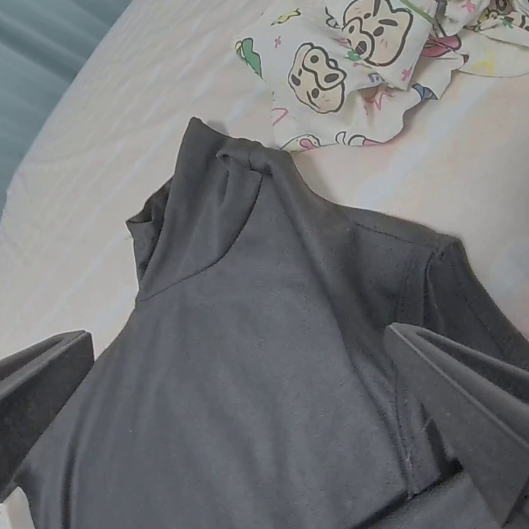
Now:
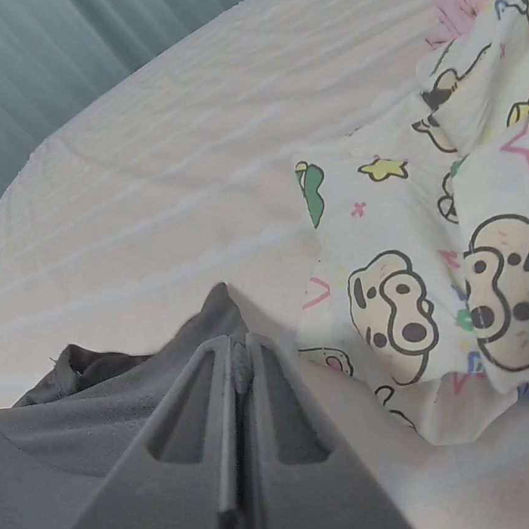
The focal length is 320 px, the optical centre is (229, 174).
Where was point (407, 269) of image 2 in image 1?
[312, 47]
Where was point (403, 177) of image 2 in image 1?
[298, 14]
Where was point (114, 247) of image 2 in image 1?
[123, 191]
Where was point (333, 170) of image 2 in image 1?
[256, 33]
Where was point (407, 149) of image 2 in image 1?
[298, 4]
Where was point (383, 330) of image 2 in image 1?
[314, 86]
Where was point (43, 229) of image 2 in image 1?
[53, 226]
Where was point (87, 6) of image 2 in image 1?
[8, 36]
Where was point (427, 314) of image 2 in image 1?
[335, 67]
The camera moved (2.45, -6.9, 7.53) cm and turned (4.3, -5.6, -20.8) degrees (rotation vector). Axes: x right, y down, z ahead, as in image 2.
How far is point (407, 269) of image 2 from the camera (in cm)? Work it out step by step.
Match in image 1: (312, 47)
Lens distortion: too large to triangulate
Estimated depth: about 10.1 cm
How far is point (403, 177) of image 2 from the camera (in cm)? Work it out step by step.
Match in image 1: (298, 14)
Lens distortion: too large to triangulate
Estimated depth: about 12.9 cm
